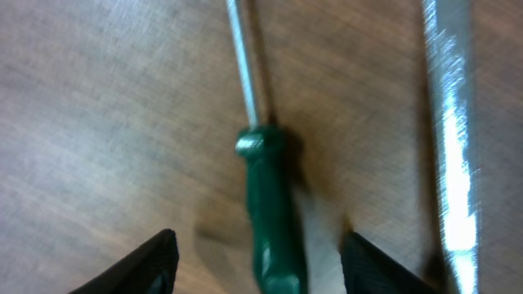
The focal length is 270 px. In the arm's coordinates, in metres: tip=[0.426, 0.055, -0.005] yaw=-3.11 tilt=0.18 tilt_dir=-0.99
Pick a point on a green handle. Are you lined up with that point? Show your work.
Green handle: at (280, 268)
Going straight down, the gripper lands at: (258, 243)
Gap right in the picture ~ 0.008 m
Gap up in the picture ~ -0.003 m
Picture right, in the arm's axes = (cos(yaw), sin(yaw)) = (cos(-3.11), sin(-3.11)) = (-1.000, -0.032)
Picture up, in the arm's axes = (-sin(yaw), cos(yaw)) = (0.032, -1.000)
Move = gap right * picture right + gap up * picture up = 0.008 * (-1.000, -0.032) + (-0.003) * (0.032, -1.000) = (-0.008, 0.003) m
Goal = tip + move = (0.426, 0.055) + (-0.008, 0.003) = (0.418, 0.058) m
Length of the move = sqrt((-0.008)**2 + 0.003**2) = 0.009 m
Lined up (within 0.02 m)? 0.009 < 0.02, so yes
